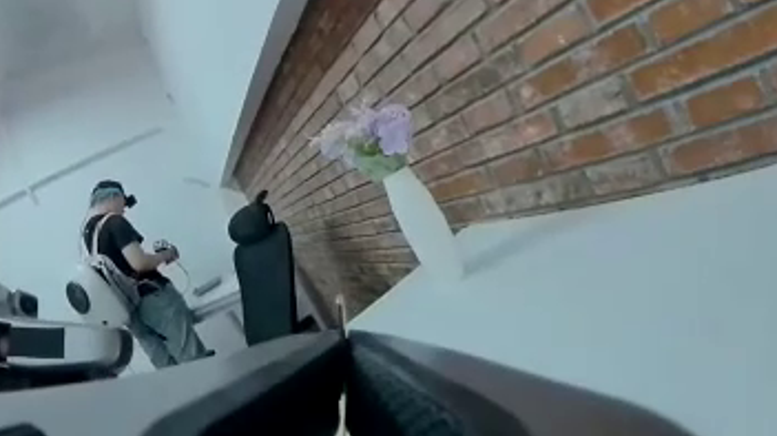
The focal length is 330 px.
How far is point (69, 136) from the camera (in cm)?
238.4
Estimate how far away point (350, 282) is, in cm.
162.1
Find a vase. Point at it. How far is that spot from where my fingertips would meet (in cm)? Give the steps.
Where the fingertips would meet: pixel (323, 328), depth ≈ 10.7 cm
Vase: pixel (419, 215), depth ≈ 54.0 cm
Ahead = object depth - fingertip depth = 54.0 - 10.7 = 43.3 cm
Right of the fingertips ≈ 13.1 cm
Down from the fingertips ≈ 2.0 cm
Total distance = sqrt(ahead^2 + right^2 + down^2) = sqrt(43.3^2 + 13.1^2 + 2.0^2) = 45.3 cm
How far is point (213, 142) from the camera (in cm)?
209.8
